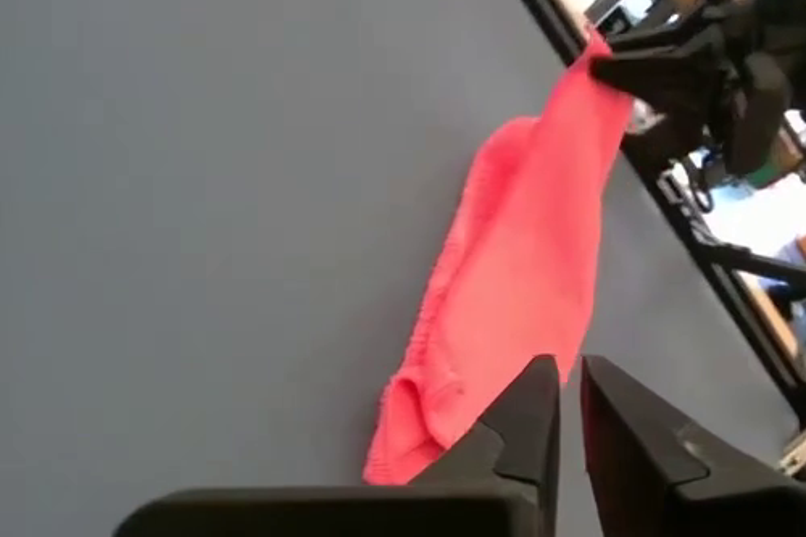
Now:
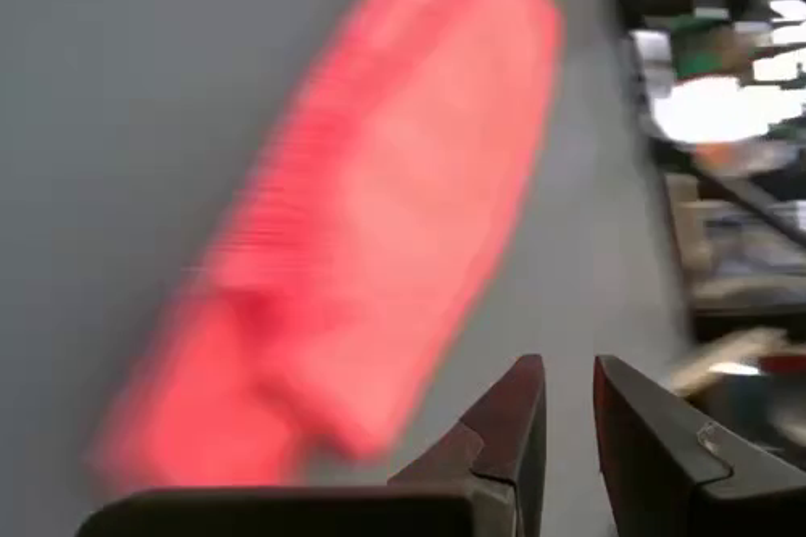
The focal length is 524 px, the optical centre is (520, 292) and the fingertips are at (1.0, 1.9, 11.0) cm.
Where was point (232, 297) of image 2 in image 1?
[402, 385]
